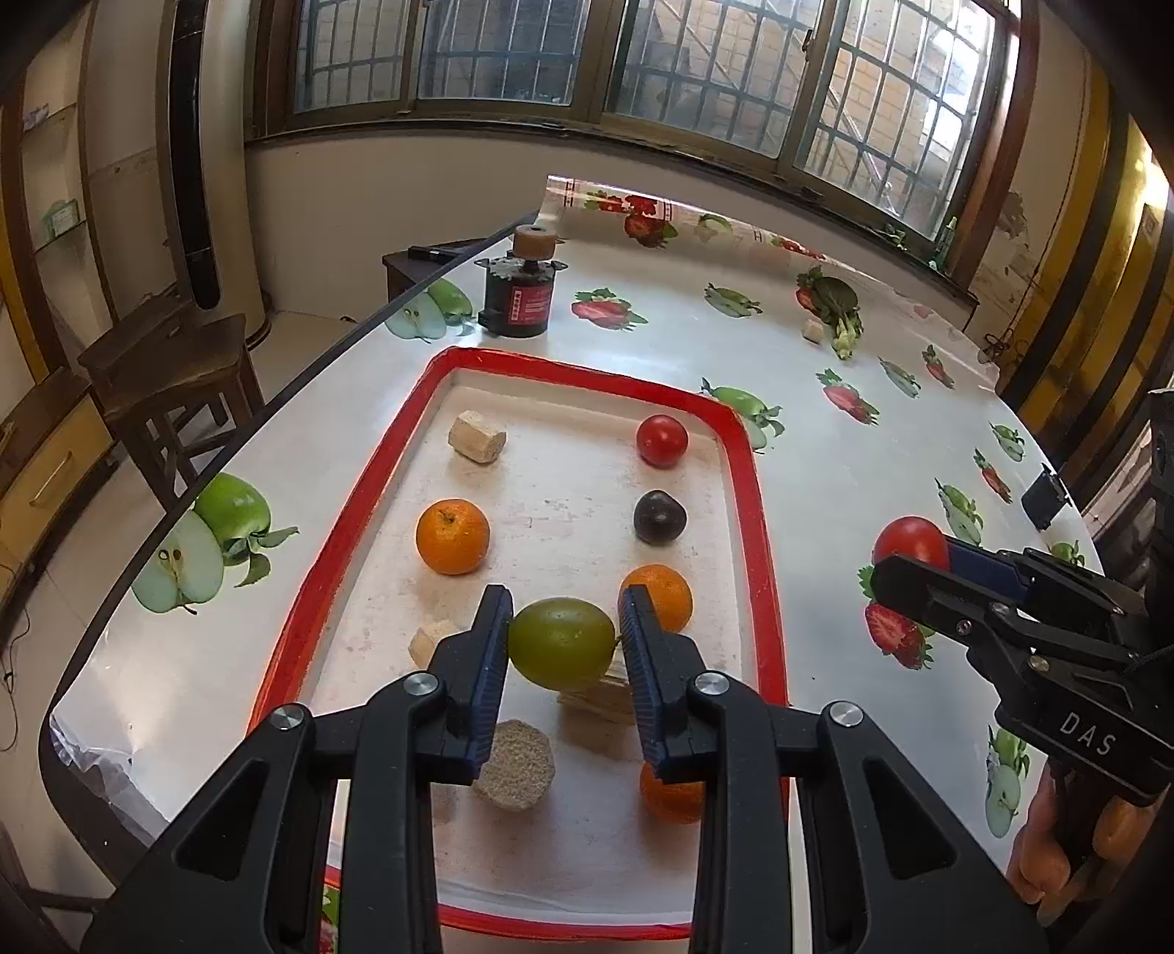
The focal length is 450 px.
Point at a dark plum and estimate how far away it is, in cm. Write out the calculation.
Location: (659, 518)
Edge pixels: (636, 503), (678, 536)
Size in the image = √((678 - 636)² + (536 - 503)²) = 53 px
True size ≈ 2.8 cm
Depth = focal length · true size / size in the image = 450 · 2.8 / 53 = 23.8 cm
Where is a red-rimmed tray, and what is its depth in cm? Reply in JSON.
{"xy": [749, 470], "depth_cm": 25.5}
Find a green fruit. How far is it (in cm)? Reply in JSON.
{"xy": [562, 643], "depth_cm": 10.6}
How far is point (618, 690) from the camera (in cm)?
15.9
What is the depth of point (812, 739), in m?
0.064
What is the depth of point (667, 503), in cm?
22.9
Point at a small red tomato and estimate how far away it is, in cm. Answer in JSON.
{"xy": [662, 441], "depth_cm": 26.3}
